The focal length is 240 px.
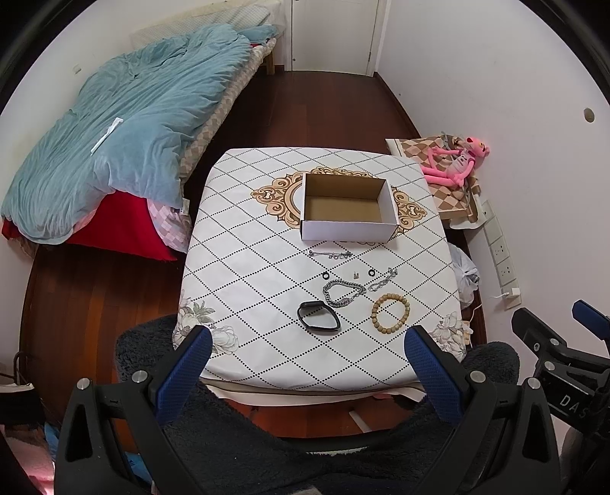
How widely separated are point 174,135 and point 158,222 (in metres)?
0.236

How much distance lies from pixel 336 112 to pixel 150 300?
5.342 feet

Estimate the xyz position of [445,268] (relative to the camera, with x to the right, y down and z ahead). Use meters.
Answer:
(0.299, 0.021, 0.441)

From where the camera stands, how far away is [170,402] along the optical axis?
0.205ft

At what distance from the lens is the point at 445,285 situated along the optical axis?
425 millimetres

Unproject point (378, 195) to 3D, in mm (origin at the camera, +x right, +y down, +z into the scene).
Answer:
(159, -141, 494)

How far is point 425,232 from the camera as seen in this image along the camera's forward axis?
18.87 inches

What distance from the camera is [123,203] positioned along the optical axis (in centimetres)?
48.7

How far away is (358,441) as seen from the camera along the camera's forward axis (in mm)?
330

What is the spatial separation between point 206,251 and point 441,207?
835 mm

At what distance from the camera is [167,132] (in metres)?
0.445

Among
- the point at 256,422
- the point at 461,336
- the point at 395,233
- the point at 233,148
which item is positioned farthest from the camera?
the point at 233,148

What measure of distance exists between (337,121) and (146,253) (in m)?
1.385

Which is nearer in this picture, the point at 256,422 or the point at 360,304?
the point at 360,304

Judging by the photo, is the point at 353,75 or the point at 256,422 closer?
the point at 256,422

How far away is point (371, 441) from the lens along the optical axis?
32.0 centimetres

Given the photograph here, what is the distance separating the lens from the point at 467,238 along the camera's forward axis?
0.885 meters

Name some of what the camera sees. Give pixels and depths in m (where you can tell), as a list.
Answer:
- blue quilt (125,125)
- tiny metal charm (356,274): 0.431 m
- bead bracelet (390,313)
- cloth-covered table (243,266): 0.430 m
- box (347,207): 0.494 m
- black band (318,321)
